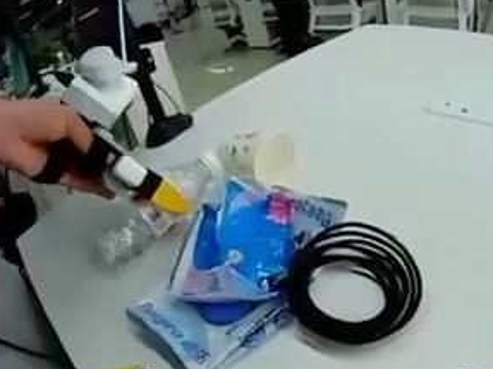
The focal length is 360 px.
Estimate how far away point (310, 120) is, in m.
0.578
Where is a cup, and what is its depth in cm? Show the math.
Position in the image: (263, 157)
Endpoints: (220, 159), (296, 159)
Size in pixels = 296 - 220 = 76 px
Physical size: about 9.5 cm
Distance = focal length * physical size / size in pixels = 360 * 9.5 / 76 = 45.0 cm
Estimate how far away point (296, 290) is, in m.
0.284
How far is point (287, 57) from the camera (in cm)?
353.4
